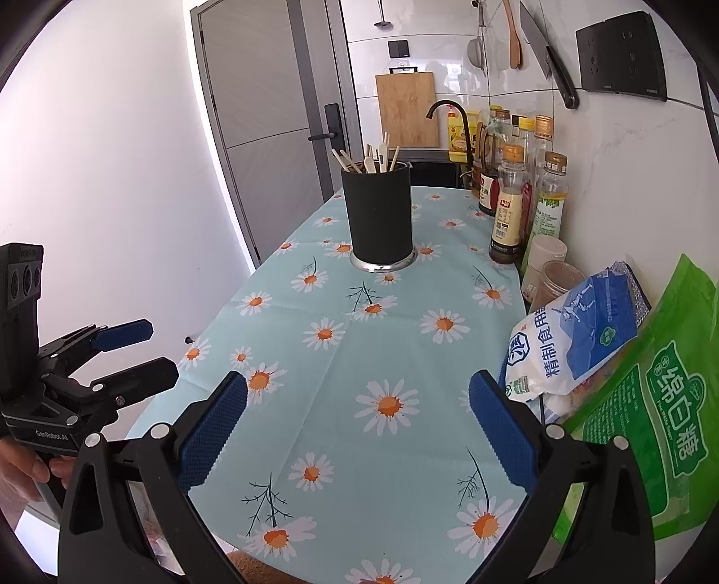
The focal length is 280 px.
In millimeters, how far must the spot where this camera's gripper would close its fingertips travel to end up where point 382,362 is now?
186

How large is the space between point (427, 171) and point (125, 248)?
4.935 ft

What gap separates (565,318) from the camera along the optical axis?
0.211 m

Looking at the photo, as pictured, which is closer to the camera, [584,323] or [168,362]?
[168,362]

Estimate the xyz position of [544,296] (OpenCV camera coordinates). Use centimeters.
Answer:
(21.7, -0.2, 26.5)

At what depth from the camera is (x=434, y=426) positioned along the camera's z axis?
9.37 inches

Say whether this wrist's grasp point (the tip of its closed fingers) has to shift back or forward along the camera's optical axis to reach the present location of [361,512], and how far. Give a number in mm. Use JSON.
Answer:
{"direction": "forward", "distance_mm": 53}

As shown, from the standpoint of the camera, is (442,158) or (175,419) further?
(442,158)

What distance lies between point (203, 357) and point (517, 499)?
41.3cm

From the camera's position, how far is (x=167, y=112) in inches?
39.17

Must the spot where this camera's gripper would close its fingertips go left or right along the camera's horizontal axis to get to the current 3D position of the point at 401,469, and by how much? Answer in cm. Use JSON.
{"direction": "right", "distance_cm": 3.9}

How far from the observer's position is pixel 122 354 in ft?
3.412

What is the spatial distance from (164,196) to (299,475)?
61.47 inches

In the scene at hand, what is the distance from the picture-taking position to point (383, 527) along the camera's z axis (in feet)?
0.552

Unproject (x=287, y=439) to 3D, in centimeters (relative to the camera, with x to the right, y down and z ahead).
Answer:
(-6.9, 14.2, 24.5)

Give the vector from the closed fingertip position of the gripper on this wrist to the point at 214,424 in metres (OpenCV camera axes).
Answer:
(-0.050, 0.007, -0.050)

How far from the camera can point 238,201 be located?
1.605 metres

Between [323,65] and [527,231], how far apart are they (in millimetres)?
1224

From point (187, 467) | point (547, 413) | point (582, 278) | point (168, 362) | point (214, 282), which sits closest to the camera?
point (187, 467)

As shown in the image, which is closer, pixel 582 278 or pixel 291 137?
pixel 582 278

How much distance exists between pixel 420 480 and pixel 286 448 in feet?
0.433

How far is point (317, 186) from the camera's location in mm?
1416

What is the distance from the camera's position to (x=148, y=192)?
107.0 cm

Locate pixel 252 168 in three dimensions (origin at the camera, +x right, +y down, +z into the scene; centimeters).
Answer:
(-61.9, -77.4, 142.9)

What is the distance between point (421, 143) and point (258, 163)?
929 millimetres

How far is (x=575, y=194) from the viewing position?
10.86 inches

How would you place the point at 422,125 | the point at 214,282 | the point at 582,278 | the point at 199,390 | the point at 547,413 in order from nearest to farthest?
the point at 547,413 < the point at 582,278 < the point at 199,390 < the point at 422,125 < the point at 214,282
